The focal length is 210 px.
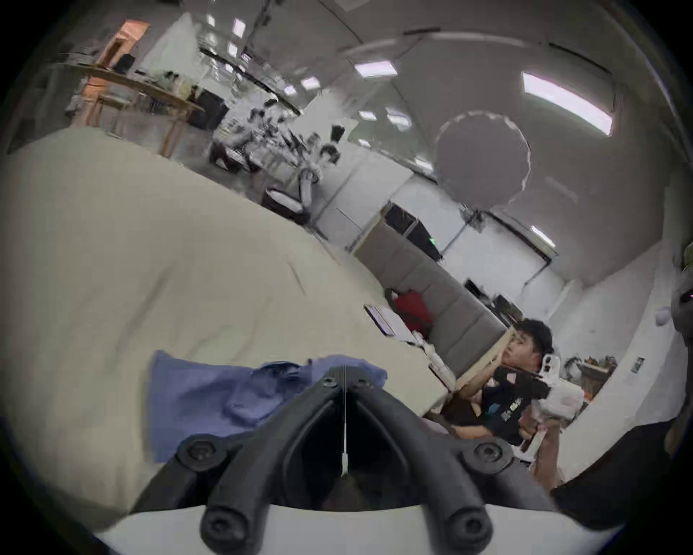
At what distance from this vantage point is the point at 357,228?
3148mm

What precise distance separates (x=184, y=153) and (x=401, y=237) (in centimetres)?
352.3

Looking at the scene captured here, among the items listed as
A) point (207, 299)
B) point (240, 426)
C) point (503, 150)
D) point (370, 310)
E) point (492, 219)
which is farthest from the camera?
point (492, 219)

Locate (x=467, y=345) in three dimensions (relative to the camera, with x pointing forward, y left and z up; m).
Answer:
(0.893, -0.615, -0.345)

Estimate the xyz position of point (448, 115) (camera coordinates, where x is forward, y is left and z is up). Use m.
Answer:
(4.464, -3.113, 4.993)

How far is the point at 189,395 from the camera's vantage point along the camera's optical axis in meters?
0.17

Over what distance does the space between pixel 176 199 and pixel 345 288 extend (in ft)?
2.39

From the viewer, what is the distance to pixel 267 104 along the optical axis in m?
2.52

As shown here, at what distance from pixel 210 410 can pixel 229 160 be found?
3778 mm

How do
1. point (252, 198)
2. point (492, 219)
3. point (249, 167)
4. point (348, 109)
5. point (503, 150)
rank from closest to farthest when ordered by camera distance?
point (503, 150)
point (252, 198)
point (249, 167)
point (348, 109)
point (492, 219)

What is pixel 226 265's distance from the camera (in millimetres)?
433

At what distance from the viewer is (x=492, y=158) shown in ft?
3.57

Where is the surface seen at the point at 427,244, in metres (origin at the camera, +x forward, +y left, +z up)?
(4.930, -2.066, 0.868)

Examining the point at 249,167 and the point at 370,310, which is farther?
the point at 249,167

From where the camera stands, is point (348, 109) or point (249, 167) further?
point (348, 109)

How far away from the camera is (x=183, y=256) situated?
1.115 feet

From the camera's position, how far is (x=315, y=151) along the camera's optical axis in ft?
7.70

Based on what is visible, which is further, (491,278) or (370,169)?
(491,278)

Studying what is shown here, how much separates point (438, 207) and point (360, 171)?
494.8cm

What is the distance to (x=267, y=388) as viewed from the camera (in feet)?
0.81

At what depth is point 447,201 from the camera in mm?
6790

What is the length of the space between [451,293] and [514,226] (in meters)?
6.59

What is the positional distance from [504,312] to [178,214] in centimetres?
807.5
